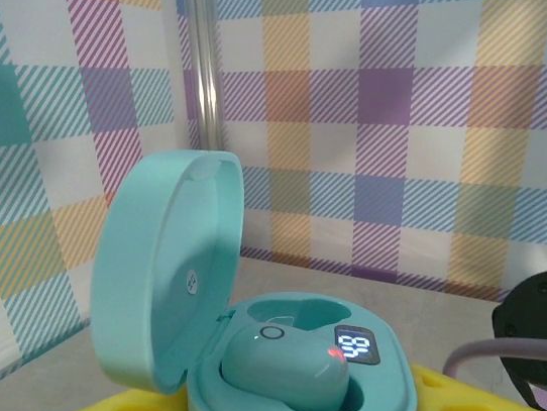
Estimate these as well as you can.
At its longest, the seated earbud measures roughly 20 mm.
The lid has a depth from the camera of 72 mm.
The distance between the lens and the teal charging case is 71 mm.
